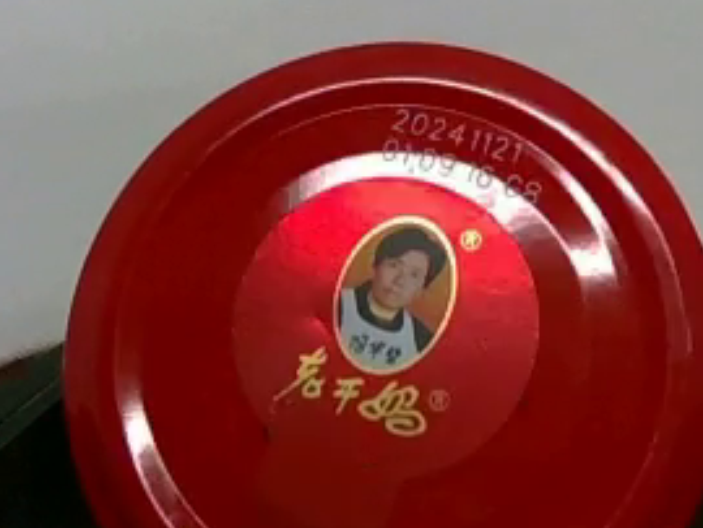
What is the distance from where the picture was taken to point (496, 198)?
102 millimetres

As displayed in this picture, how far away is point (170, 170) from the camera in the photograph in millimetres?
107

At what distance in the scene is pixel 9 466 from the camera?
0.316 feet

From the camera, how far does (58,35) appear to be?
1.847 feet

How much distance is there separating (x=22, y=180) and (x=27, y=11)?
0.11 meters

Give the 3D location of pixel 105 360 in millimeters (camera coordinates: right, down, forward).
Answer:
(-24, 9, 104)

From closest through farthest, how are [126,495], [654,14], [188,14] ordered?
[126,495] → [654,14] → [188,14]

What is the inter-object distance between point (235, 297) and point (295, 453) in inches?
0.67

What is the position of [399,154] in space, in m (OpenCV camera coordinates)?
(0.005, -0.011, 0.104)

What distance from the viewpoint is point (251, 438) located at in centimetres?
9.8

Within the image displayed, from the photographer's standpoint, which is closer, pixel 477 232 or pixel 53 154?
pixel 477 232

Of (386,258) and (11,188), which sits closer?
(386,258)

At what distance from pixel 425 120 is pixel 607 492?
0.133 ft

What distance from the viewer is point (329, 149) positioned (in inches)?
4.15

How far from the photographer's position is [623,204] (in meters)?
0.10

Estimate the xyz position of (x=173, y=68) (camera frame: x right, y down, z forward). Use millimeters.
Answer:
(-93, -103, 541)

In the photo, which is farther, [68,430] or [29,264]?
[29,264]

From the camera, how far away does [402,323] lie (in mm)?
100

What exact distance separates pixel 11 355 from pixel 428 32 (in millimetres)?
256

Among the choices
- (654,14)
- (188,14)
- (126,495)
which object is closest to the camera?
(126,495)

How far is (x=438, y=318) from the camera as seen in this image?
3.91 inches

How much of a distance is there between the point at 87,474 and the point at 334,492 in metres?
0.03

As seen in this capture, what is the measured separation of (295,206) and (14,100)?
48.5 cm
